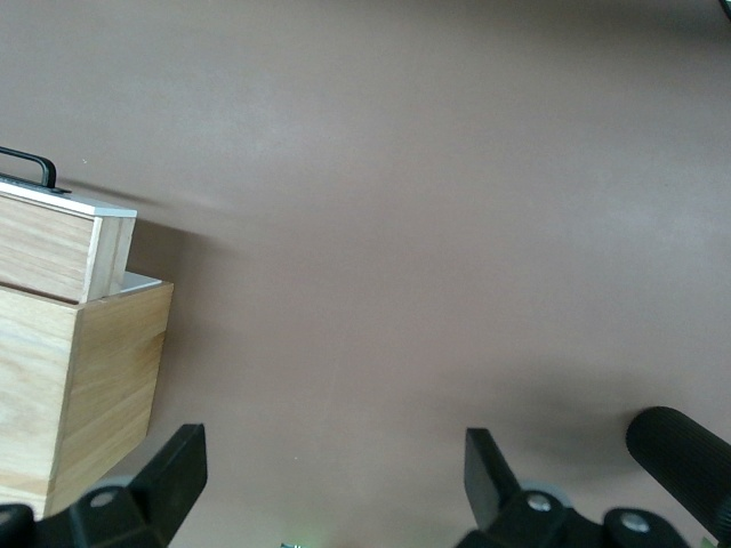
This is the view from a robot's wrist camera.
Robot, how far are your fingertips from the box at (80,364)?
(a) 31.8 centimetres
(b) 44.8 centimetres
b
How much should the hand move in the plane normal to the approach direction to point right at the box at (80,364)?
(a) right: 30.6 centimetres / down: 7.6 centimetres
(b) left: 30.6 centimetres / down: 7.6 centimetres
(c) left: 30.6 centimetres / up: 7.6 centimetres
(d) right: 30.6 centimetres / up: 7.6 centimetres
b
